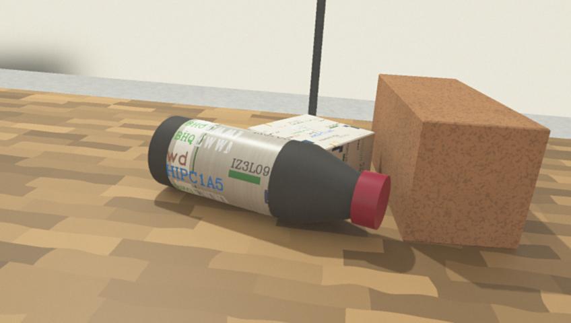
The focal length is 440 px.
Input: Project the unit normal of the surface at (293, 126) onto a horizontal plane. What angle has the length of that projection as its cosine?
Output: 90°
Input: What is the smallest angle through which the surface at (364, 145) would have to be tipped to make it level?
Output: 90°
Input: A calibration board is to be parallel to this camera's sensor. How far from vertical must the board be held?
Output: 20°
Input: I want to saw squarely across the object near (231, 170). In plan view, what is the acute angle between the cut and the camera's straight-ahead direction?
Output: 27°
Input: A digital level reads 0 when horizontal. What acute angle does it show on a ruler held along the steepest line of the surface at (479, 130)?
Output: 90°
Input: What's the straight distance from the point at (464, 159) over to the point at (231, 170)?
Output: 12.5 cm
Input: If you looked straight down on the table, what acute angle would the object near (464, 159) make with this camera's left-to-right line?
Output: 87°
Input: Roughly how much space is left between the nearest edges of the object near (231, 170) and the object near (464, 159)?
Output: 0.8 cm
